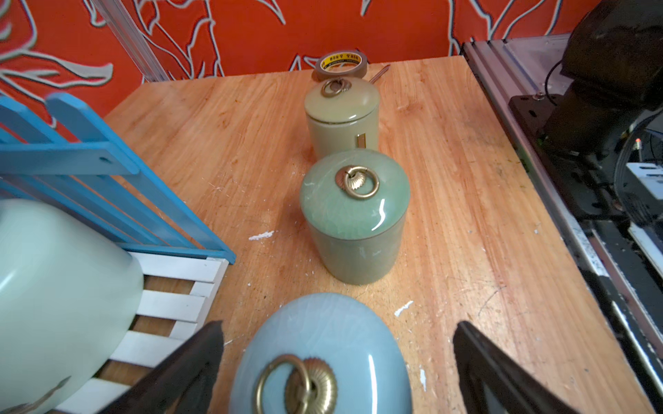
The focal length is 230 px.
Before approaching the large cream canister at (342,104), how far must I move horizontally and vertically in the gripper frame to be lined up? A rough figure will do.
Move 1 cm to the right and 6 cm up.

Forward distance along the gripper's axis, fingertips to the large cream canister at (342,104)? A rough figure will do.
Close to 18 cm.

